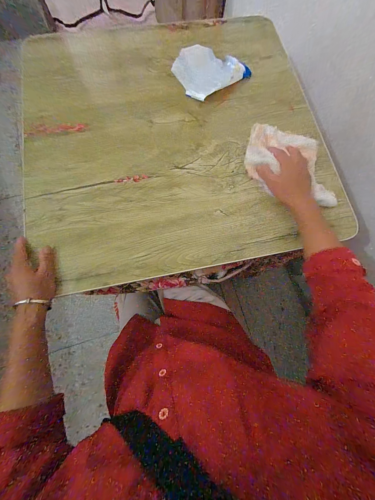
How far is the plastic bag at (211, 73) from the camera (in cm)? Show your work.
Opposite edges: (185, 95), (244, 64)
Physical size ≈ 16.3 cm
Size in pixels = √((244 − 185)² + (95 − 64)²) = 67 px
Focal length ≈ 200 px
Distance = focal length × physical size ÷ size in pixels = 200 × 16.3 ÷ 67 = 48.7 cm
